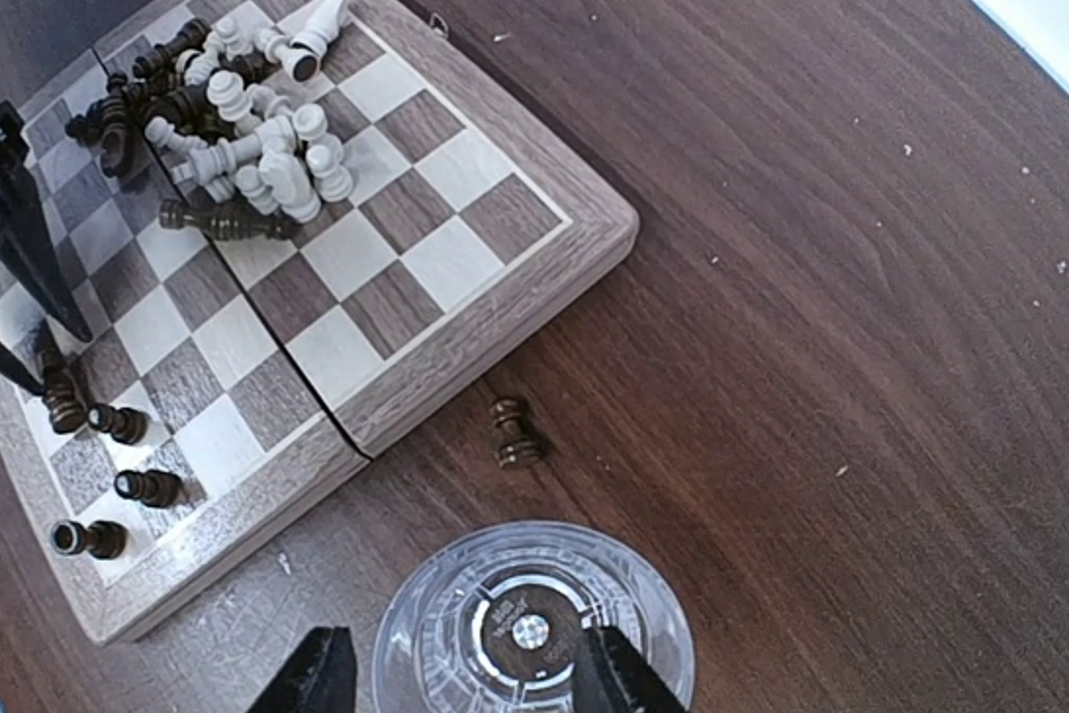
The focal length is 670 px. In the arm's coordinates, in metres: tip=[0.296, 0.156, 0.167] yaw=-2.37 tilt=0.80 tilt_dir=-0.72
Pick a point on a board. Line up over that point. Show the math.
Board: pixel (278, 359)
Spot straight below the gripper: (499, 601)
Gap right in the image ≈ -0.083 m
Gap up in the image ≈ 0.093 m
Image right, in the arm's axes = (cos(yaw), sin(yaw)) = (cos(-2.37), sin(-2.37)) = (-0.717, -0.697)
Image up, in the arm's axes = (-sin(yaw), cos(yaw)) = (0.697, -0.717)
Move = gap right * image right + gap up * image up = -0.083 * (-0.717, -0.697) + 0.093 * (0.697, -0.717) = (0.124, -0.009) m
Target = tip + move = (0.296, 0.156) + (0.124, -0.009) = (0.420, 0.147) m
Length of the move = sqrt(0.124^2 + (-0.009)^2) = 0.124 m
Already lined up (within 0.02 m)? 0.124 >= 0.02, so no
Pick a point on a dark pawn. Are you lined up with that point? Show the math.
Dark pawn: pixel (157, 488)
Spot straight below the gripper: (499, 601)
Gap right in the image ≈ -0.128 m
Gap up in the image ≈ 0.039 m
Image right, in the arm's axes = (cos(yaw), sin(yaw)) = (cos(-2.37), sin(-2.37)) = (-0.717, -0.697)
Image up, in the arm's axes = (-sin(yaw), cos(yaw)) = (0.697, -0.717)
Move = gap right * image right + gap up * image up = -0.128 * (-0.717, -0.697) + 0.039 * (0.697, -0.717) = (0.119, 0.061) m
Target = tip + move = (0.296, 0.156) + (0.119, 0.061) = (0.415, 0.217) m
Length of the move = sqrt(0.119^2 + 0.061^2) = 0.134 m
Lined up (within 0.02 m)? 0.134 >= 0.02, so no
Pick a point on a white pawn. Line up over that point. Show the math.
White pawn: pixel (249, 179)
Spot straight below the gripper: (499, 601)
Gap right in the image ≈ -0.092 m
Gap up in the image ≈ 0.159 m
Image right, in the arm's axes = (cos(yaw), sin(yaw)) = (cos(-2.37), sin(-2.37)) = (-0.717, -0.697)
Image up, in the arm's axes = (-sin(yaw), cos(yaw)) = (0.697, -0.717)
Move = gap right * image right + gap up * image up = -0.092 * (-0.717, -0.697) + 0.159 * (0.697, -0.717) = (0.177, -0.050) m
Target = tip + move = (0.296, 0.156) + (0.177, -0.050) = (0.473, 0.106) m
Length of the move = sqrt(0.177^2 + (-0.050)^2) = 0.184 m
Already lined up (within 0.02 m)? 0.184 >= 0.02, so no
